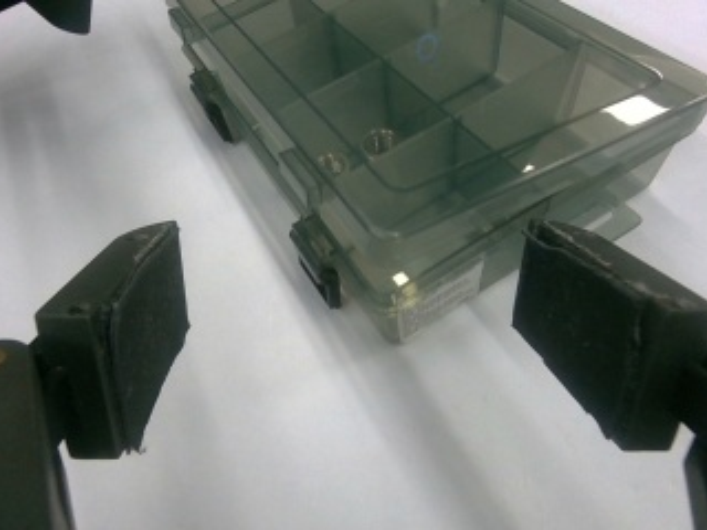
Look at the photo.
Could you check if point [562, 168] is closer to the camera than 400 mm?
Yes.

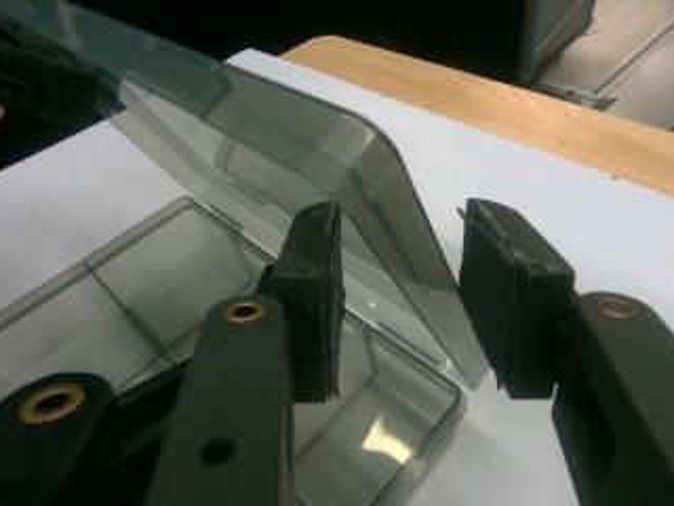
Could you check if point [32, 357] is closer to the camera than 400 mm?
Yes.

